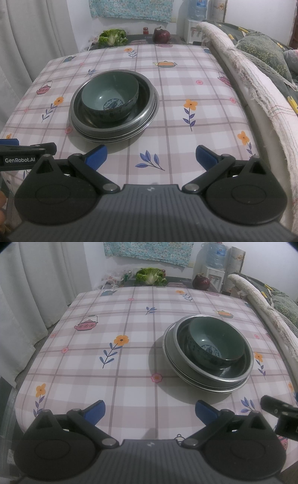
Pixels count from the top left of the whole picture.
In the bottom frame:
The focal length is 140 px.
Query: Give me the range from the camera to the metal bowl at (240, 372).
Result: 0.214m.
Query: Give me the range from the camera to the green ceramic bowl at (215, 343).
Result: 0.277m.
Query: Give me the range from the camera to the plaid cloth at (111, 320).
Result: 0.368m.
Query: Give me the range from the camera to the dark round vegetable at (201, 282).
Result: 0.578m.
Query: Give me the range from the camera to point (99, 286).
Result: 1.530m.
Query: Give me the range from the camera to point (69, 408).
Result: 0.219m.
